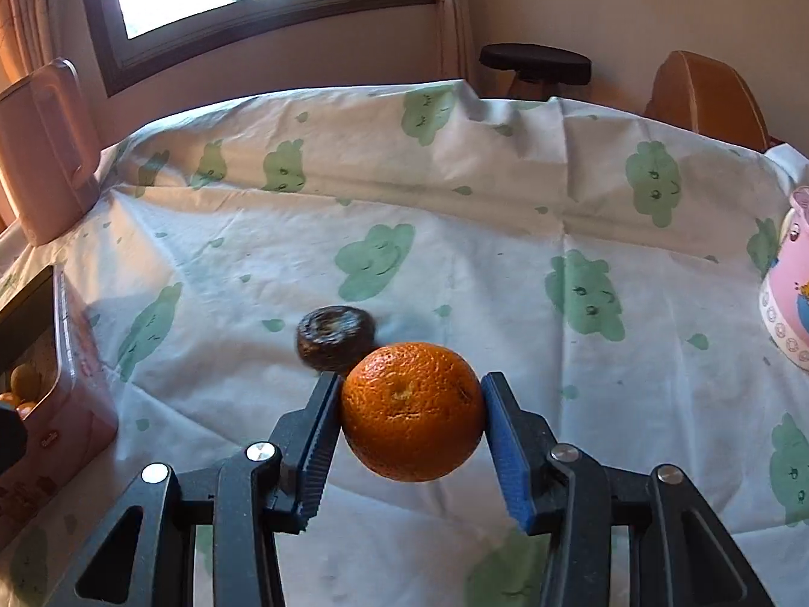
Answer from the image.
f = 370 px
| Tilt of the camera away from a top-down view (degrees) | 42 |
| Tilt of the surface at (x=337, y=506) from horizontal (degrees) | 0 |
